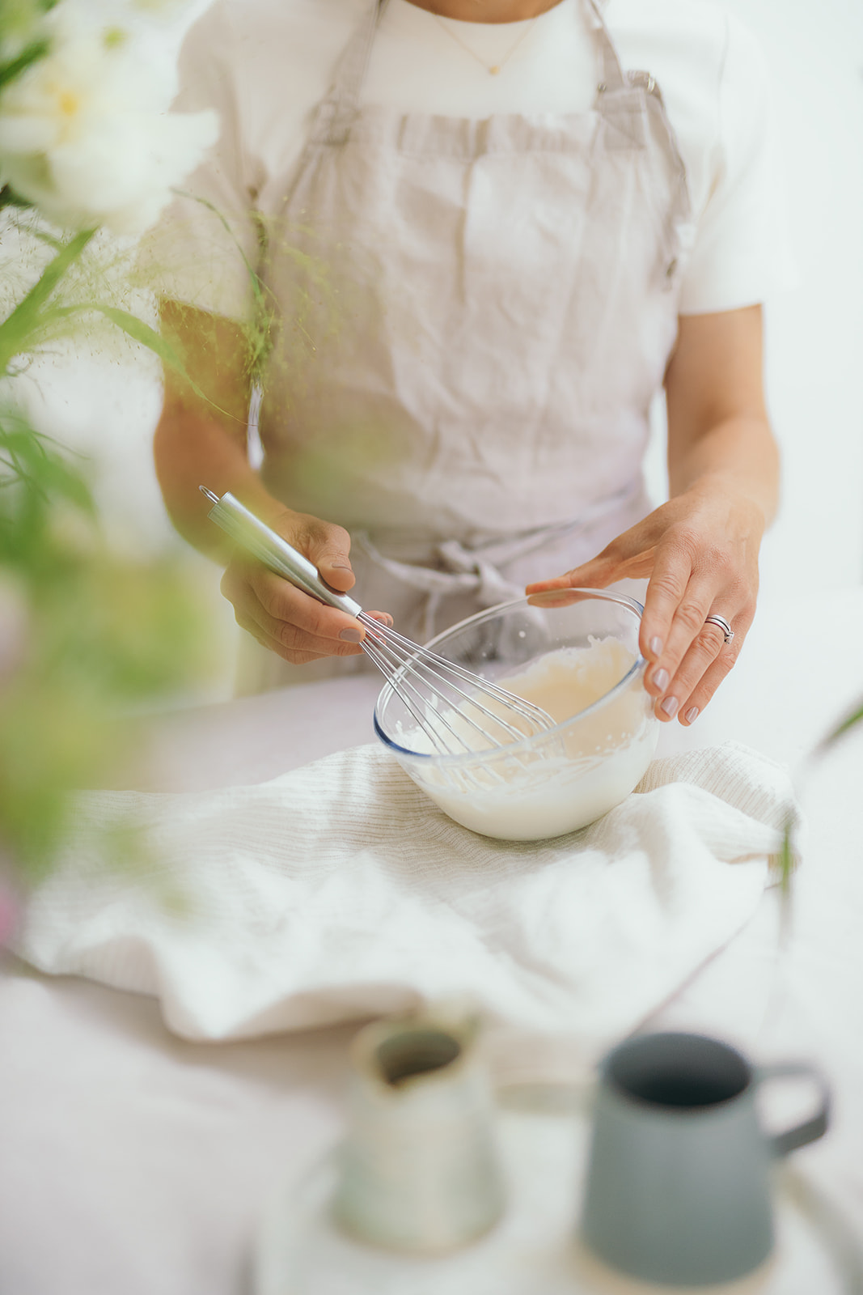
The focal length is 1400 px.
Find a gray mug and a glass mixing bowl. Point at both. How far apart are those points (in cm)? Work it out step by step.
Gray mug: pixel (685, 1161), depth ≈ 49.7 cm
Glass mixing bowl: pixel (547, 757), depth ≈ 73.8 cm
Gap in the image plane ≈ 12.7 cm
Depth gap = 73.8 - 49.7 = 24.1 cm
Straight-line distance = √(gap in the image plane² + depth gap²) = √(12.7² + 24.1²) = 27.2 cm
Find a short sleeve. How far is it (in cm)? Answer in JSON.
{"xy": [742, 193], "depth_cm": 114.3}
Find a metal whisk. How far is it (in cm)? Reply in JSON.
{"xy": [399, 657], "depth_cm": 88.2}
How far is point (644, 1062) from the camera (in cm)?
53.0
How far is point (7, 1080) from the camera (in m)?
0.64
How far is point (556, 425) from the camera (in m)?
1.17
